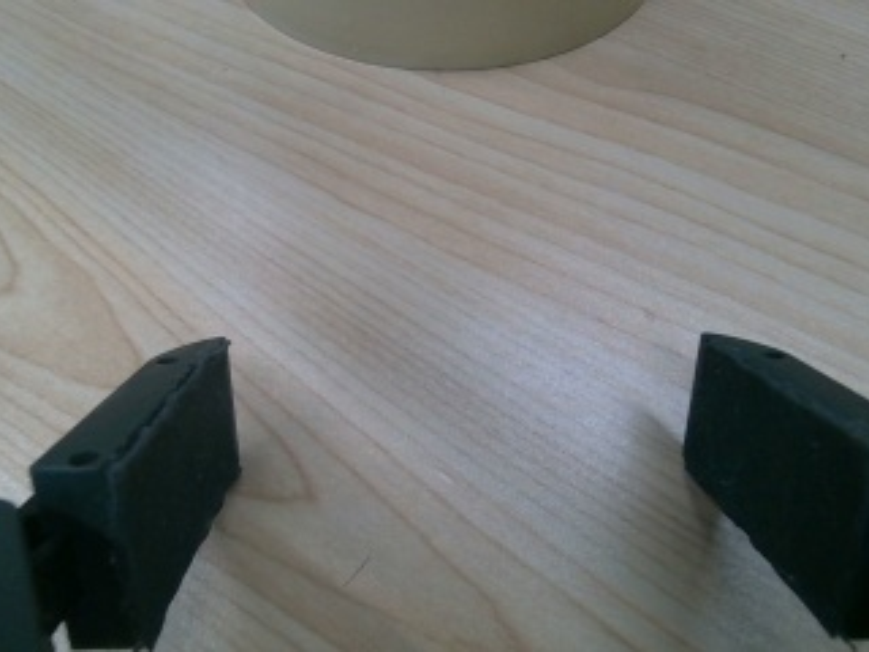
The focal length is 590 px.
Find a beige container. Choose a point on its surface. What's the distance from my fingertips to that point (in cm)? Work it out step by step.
Where the fingertips would meet: pixel (457, 371), depth: about 11.2 cm
Beige container: pixel (438, 33), depth: about 14.1 cm
Ahead = object depth - fingertip depth = 14.1 - 11.2 = 2.9 cm
Right of the fingertips: about -0.2 cm
Down from the fingertips: about -7.9 cm
Distance = sqrt(ahead^2 + right^2 + down^2) = sqrt(2.9^2 + (-0.2)^2 + (-7.9)^2) = 8.4 cm
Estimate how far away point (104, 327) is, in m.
0.113
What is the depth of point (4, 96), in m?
0.145
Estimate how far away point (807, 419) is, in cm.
6.6
